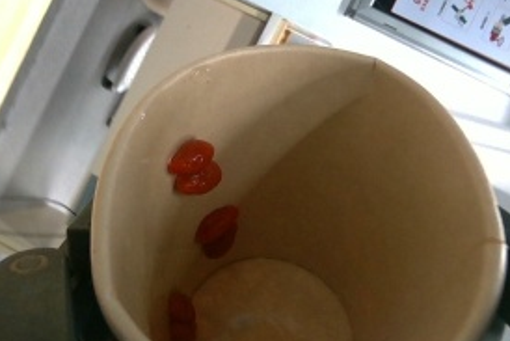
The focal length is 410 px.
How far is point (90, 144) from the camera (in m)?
2.136
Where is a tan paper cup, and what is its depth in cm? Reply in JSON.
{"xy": [348, 293], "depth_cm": 14.2}
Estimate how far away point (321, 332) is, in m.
0.138
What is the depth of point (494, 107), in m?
1.375
